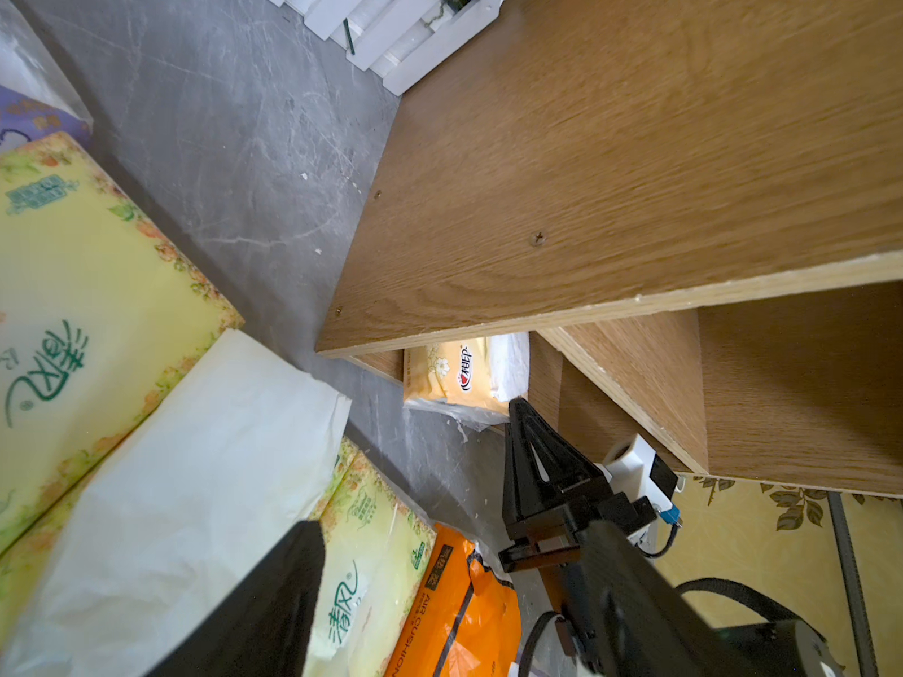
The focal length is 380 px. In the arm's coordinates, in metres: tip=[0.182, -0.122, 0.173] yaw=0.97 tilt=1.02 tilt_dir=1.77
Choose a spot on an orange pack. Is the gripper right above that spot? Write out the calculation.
Orange pack: at (461, 628)
Going straight down, the gripper lands at: (267, 486)
Gap right in the picture ≈ 0.120 m
Gap up in the picture ≈ -0.094 m
Picture right, in the arm's axes = (cos(yaw), sin(yaw)) = (cos(0.97), sin(0.97)) = (0.565, 0.825)
Picture up, in the arm's axes = (-sin(yaw), cos(yaw)) = (-0.825, 0.565)
Move = gap right × picture right + gap up × picture up = 0.120 × (0.565, 0.825) + (-0.094) × (-0.825, 0.565) = (0.145, 0.046) m
Target = tip + move = (0.182, -0.122) + (0.145, 0.046) = (0.327, -0.076) m
Distance to move = √(0.145² + 0.046²) = 0.152 m
Lined up (within 0.02 m)? 0.152 ≥ 0.02, so no
